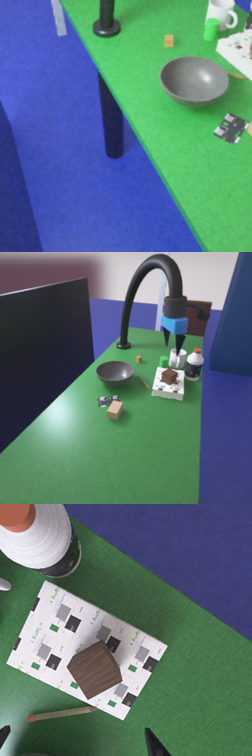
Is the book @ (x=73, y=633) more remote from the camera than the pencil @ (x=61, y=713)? no
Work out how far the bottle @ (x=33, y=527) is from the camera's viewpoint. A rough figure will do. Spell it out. fifteen centimetres
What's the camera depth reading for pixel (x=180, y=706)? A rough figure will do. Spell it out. thirty-two centimetres
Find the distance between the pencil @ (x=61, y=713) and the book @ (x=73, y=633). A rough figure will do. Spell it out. thirteen centimetres
